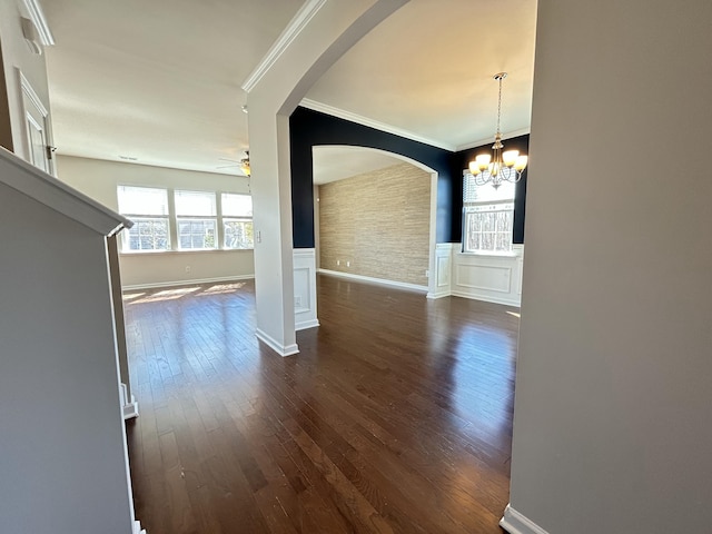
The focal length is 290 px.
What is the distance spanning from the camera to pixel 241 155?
5680 millimetres

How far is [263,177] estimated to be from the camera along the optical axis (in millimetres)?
3037

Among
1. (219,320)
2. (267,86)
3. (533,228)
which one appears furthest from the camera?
(219,320)

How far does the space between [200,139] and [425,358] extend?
478cm

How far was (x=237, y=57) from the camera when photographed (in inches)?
101

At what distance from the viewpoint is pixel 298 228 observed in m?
3.50

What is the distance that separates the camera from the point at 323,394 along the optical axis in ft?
7.36

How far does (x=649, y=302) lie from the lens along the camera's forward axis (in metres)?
0.83

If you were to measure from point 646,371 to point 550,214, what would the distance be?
0.55 m

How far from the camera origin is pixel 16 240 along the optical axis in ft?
2.51

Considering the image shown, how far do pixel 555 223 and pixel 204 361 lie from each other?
305 centimetres

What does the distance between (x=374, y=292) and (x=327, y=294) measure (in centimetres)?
97

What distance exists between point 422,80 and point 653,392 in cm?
301

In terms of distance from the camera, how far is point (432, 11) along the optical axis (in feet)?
6.40

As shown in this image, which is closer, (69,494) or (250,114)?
(69,494)

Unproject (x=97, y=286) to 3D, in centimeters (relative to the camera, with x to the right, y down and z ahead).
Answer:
(-76, 6, 85)

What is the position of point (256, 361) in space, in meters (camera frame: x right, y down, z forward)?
(-0.97, 0.92, 2.83)

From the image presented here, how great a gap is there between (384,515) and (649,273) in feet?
4.46

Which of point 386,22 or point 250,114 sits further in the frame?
point 250,114

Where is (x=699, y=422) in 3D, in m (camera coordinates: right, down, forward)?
(0.92, 0.41, 0.77)

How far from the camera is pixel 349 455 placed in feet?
5.30

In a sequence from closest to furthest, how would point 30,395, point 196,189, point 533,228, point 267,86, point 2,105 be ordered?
1. point 30,395
2. point 533,228
3. point 2,105
4. point 267,86
5. point 196,189

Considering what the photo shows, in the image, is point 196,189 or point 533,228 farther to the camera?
point 196,189
